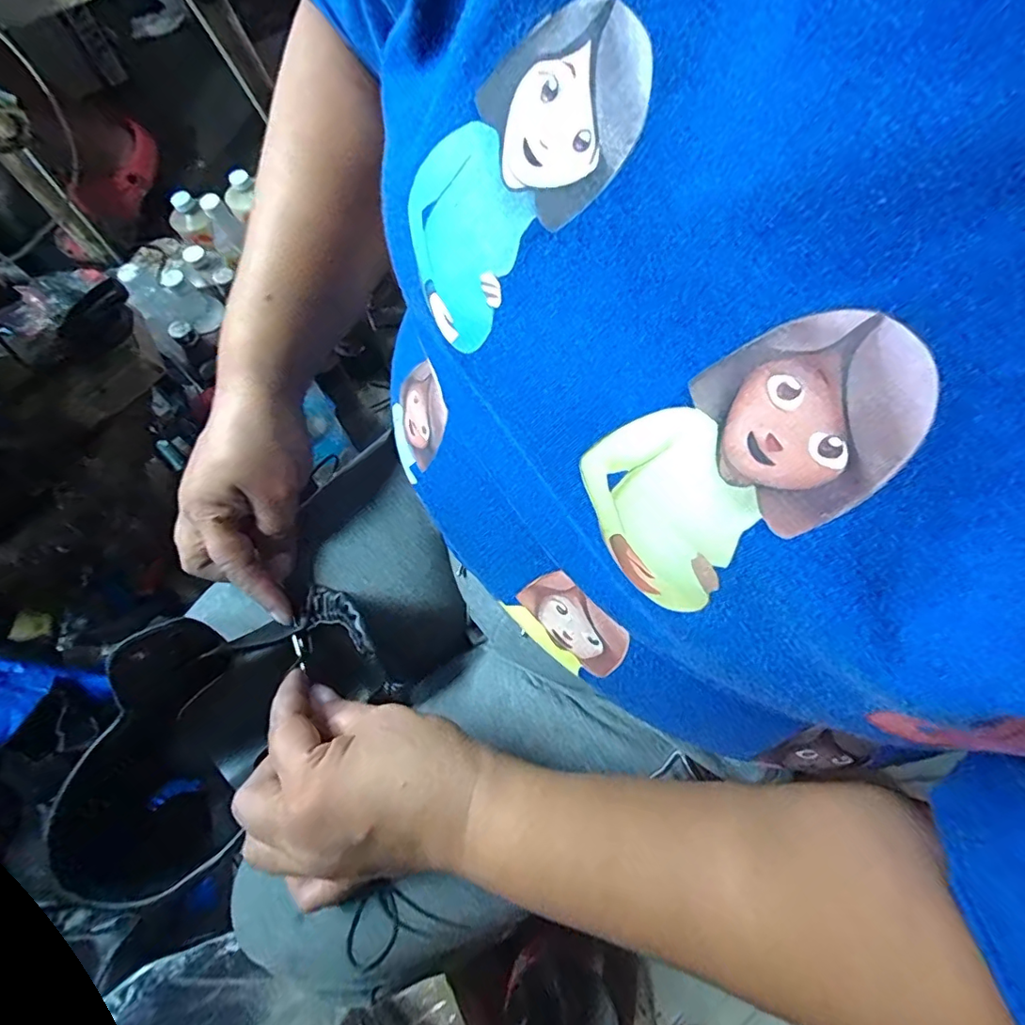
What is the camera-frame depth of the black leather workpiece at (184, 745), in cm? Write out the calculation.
Edge pixels: (53, 876), (340, 592)
Physical size across the line of sight: about 22.0 cm
Apparent size = sqrt((340 - 53)^2 + (876 - 592)^2) = 404 px
Focal length: about 520 px
Distance from the camera = focal length * physical size / apparent size = 520 * 22.0 / 404 = 28.3 cm
